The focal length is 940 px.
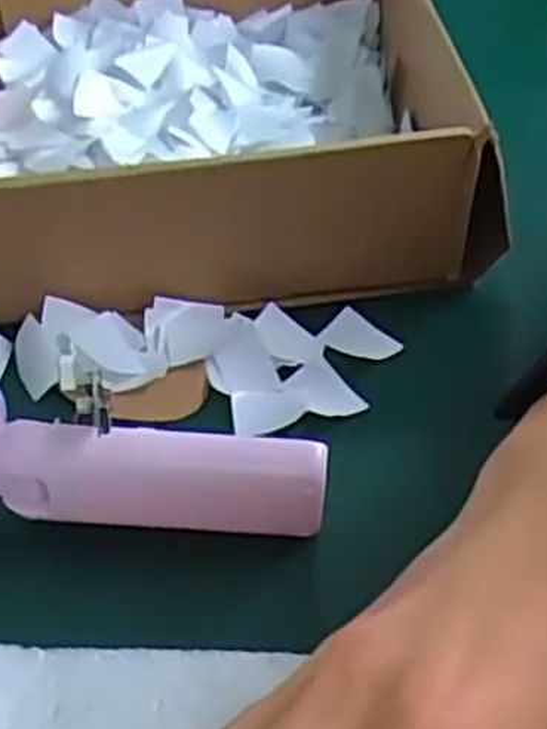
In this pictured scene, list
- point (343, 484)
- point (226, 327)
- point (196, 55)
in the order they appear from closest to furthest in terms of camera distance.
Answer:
point (343, 484), point (226, 327), point (196, 55)

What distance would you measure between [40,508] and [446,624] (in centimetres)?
15.9

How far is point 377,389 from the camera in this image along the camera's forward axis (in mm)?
364

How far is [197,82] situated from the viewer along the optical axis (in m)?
0.453

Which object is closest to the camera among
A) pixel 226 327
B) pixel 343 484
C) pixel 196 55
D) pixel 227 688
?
pixel 227 688

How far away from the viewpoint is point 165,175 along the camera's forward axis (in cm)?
34.1

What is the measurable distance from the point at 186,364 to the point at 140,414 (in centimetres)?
2.9

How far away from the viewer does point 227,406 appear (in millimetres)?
360

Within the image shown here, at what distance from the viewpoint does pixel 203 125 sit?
0.418m

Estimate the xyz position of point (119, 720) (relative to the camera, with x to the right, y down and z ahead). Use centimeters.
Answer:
(-4.4, 10.2, 26.4)

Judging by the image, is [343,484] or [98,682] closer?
[98,682]

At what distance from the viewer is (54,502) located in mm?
305

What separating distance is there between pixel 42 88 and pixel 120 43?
46mm

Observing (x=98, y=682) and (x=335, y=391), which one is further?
(x=335, y=391)

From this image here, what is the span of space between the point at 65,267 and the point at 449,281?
0.157 meters

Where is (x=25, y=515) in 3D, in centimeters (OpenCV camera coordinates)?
(-8.2, 5.0, 31.1)

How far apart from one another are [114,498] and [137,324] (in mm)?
101

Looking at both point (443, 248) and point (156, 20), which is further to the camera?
point (156, 20)

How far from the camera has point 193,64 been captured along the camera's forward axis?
18.42 inches

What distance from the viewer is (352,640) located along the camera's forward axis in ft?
0.648

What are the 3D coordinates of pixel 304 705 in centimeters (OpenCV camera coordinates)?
(0.7, 7.2, 19.3)

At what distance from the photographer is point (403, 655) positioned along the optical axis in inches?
7.45

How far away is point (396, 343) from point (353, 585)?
0.099 metres
